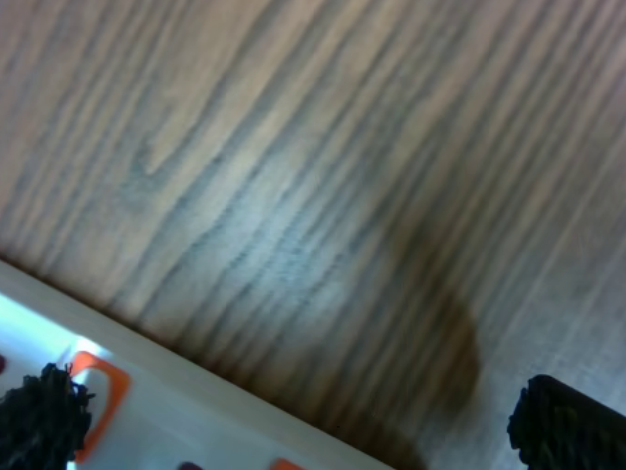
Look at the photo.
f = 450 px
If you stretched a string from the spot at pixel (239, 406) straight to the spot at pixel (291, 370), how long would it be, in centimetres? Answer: The distance is about 1.7 cm.
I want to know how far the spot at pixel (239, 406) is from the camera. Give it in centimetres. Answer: Maybe 11.2 cm.
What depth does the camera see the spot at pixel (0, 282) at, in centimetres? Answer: Its depth is about 11.6 cm.
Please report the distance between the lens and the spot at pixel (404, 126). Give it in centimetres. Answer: Looks like 11.9 cm.
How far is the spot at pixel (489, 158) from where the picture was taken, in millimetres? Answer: Maybe 116 mm.
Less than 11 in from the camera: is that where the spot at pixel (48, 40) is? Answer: yes
